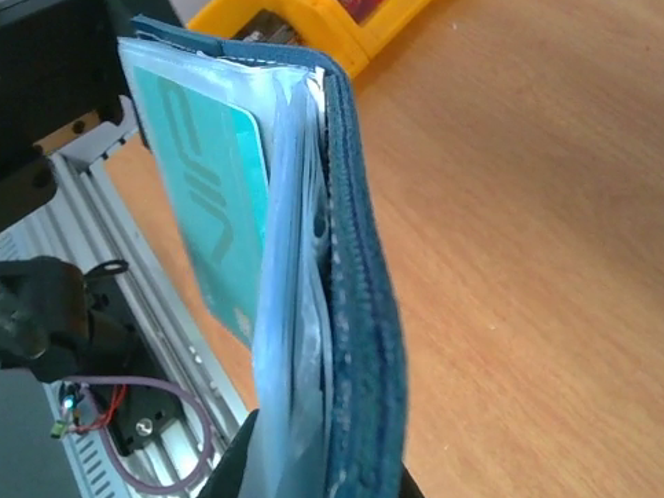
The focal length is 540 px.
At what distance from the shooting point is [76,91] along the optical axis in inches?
7.37

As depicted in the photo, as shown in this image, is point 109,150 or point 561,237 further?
point 109,150

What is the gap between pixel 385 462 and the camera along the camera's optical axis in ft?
0.192

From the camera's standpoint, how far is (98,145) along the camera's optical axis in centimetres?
67.5

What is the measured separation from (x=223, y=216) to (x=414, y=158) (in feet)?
1.287

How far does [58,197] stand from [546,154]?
0.553 meters

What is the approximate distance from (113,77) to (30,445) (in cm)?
46.6

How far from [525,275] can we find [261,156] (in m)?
0.371

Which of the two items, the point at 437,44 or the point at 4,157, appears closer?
the point at 4,157

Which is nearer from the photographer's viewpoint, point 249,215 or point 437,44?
point 249,215

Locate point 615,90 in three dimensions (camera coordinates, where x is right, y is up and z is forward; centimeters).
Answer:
(24.3, 13.7, 47.3)

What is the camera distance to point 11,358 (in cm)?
40.2

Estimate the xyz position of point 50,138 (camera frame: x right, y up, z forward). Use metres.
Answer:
(-0.102, 0.040, 0.190)

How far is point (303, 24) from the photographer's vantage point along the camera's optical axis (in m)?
0.568

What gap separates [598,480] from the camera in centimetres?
36.6

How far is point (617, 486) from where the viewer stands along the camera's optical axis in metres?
0.361

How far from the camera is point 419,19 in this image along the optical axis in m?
0.576

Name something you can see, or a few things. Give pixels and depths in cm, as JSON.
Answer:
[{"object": "card holder", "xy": [360, 311], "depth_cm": 6.2}]
